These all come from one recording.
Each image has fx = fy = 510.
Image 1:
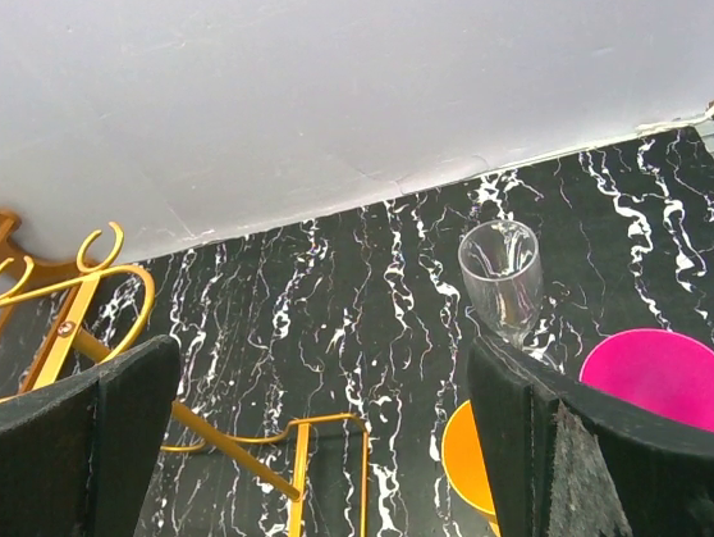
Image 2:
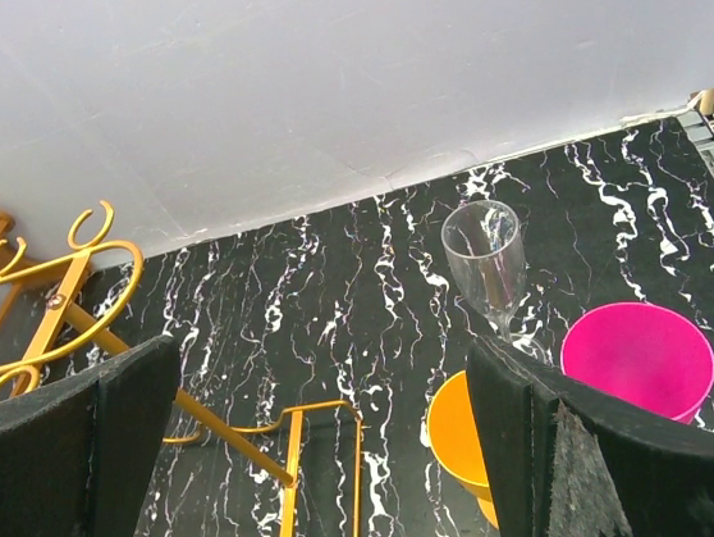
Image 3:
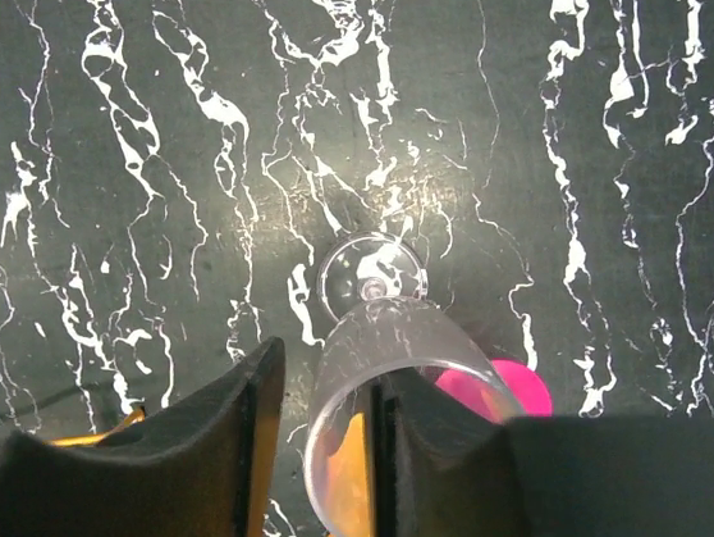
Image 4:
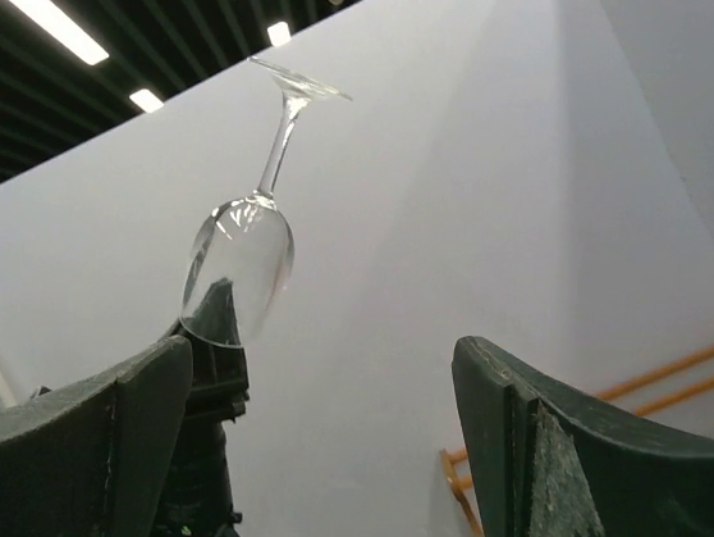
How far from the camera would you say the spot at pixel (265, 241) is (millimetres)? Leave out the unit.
330
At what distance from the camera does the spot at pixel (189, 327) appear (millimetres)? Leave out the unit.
352
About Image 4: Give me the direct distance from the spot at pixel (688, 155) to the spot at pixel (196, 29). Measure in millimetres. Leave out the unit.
2732
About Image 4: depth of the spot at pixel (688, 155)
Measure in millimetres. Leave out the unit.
694
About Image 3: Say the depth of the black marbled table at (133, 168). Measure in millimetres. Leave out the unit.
307
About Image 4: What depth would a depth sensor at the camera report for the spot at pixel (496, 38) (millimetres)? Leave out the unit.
734
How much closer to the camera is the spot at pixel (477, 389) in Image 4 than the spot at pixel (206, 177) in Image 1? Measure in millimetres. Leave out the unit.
615
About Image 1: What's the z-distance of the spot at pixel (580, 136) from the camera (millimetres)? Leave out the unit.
656
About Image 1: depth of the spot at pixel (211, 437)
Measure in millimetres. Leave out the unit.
351
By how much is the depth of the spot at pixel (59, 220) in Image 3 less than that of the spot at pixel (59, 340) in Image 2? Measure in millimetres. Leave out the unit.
482
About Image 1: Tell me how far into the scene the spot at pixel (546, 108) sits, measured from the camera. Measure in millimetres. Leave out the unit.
637
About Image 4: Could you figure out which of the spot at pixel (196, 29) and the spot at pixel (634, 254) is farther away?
spot at pixel (196, 29)
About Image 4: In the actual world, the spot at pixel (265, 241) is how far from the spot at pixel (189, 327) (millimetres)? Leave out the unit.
86
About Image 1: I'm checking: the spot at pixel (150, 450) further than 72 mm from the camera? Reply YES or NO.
YES
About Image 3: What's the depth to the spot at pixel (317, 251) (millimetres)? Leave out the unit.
317
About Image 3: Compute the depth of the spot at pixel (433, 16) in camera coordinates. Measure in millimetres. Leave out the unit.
305
